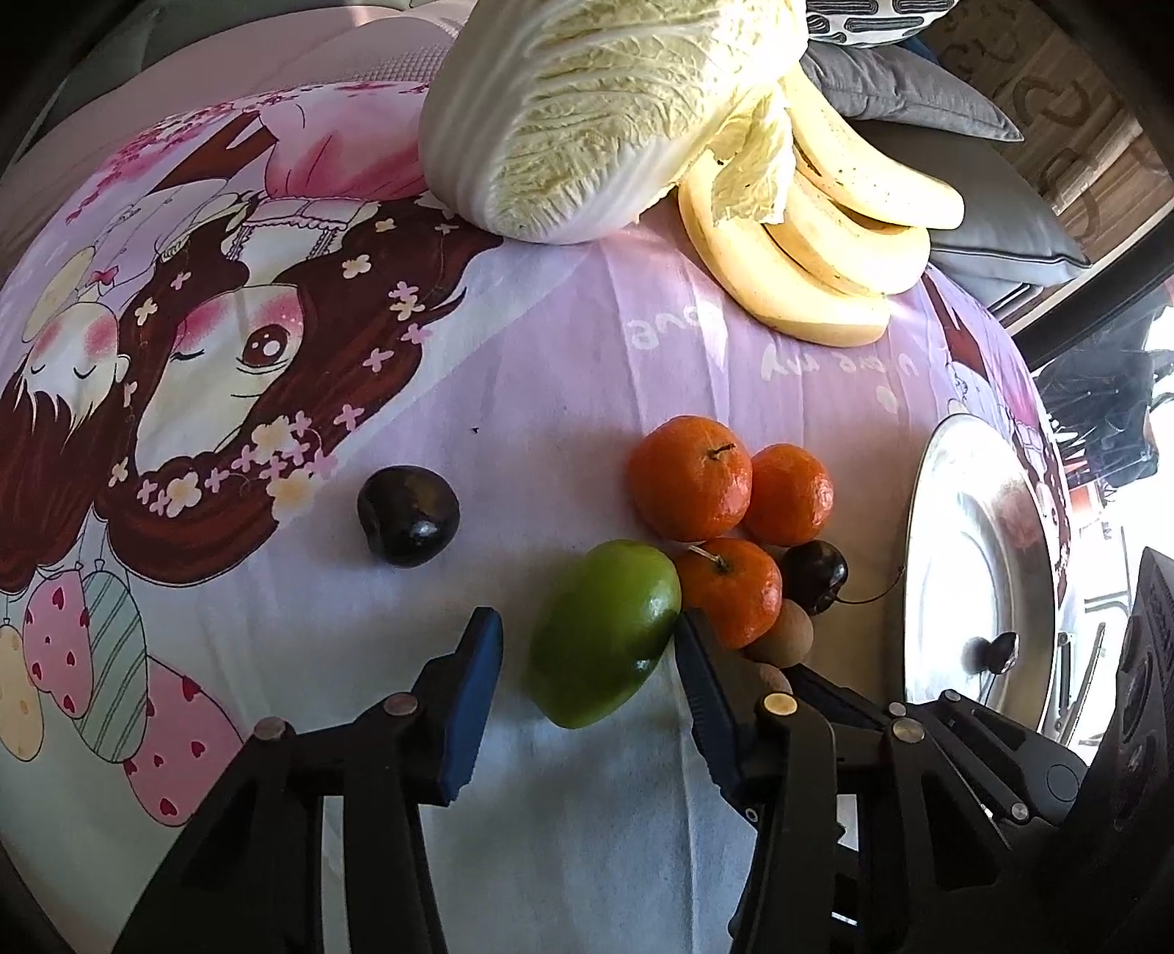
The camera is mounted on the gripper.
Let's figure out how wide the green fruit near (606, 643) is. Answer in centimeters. About 3.4 cm
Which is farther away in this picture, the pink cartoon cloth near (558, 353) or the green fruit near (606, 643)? The pink cartoon cloth
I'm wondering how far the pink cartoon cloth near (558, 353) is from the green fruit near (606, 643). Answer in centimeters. About 10.5 cm
